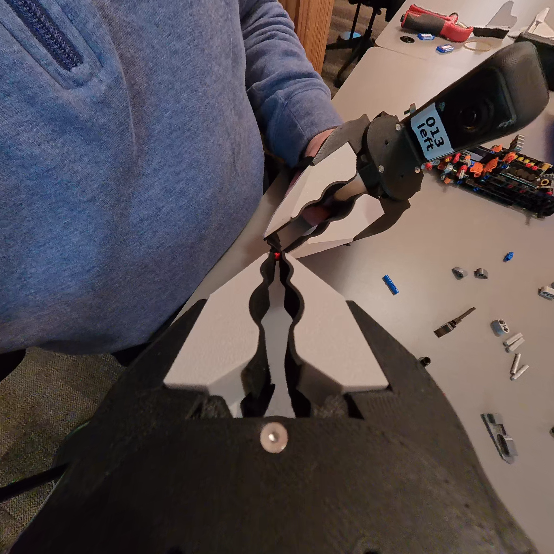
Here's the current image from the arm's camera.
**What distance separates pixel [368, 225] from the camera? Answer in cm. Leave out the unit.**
19

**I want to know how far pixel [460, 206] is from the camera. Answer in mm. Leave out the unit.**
328

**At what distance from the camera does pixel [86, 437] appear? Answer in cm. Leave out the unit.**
5

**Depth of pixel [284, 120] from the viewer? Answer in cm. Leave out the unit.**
28

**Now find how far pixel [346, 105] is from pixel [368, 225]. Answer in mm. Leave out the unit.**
354

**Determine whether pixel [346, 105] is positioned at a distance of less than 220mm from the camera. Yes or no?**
no

